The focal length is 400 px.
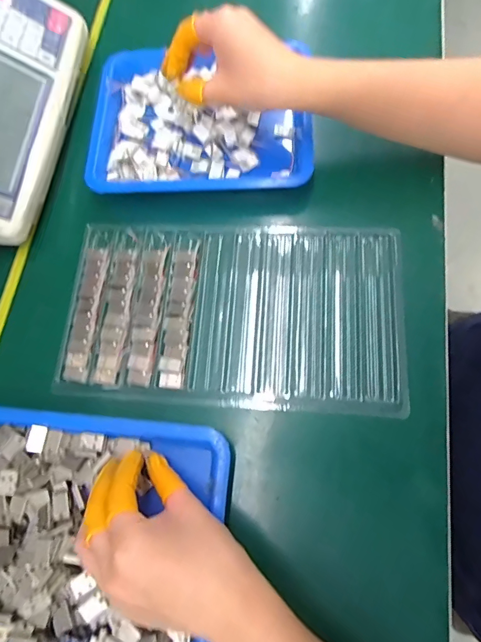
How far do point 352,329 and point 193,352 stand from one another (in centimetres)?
13.7

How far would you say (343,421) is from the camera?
12.70 inches

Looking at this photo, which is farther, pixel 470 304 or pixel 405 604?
pixel 470 304

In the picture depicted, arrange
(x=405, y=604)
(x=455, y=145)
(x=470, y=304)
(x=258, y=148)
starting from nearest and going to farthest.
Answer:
(x=405, y=604), (x=455, y=145), (x=258, y=148), (x=470, y=304)

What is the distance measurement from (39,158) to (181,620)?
0.406 meters

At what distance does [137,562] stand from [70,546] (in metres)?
0.094

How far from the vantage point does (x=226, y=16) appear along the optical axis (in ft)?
1.033

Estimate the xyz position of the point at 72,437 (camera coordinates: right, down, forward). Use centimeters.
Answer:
(-13.4, 9.4, 32.0)

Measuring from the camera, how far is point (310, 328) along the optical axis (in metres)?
0.344

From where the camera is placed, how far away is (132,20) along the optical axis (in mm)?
509

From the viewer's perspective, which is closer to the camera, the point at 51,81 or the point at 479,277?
the point at 51,81

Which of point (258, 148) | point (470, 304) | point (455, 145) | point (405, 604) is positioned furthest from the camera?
point (470, 304)

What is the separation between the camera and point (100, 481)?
0.271 m

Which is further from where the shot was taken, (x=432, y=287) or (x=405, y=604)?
(x=432, y=287)

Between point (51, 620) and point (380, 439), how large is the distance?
0.270 meters

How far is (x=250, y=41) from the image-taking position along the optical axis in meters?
0.318

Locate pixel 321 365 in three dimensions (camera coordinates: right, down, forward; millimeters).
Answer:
(67, 37, 332)

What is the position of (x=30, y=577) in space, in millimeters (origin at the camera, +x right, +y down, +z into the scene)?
(-149, 182, 284)

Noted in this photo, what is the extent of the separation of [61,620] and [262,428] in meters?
0.192

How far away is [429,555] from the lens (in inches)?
11.45

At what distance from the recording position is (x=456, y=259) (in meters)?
1.109

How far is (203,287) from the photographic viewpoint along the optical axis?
1.172 ft

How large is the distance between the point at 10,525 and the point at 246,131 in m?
0.395
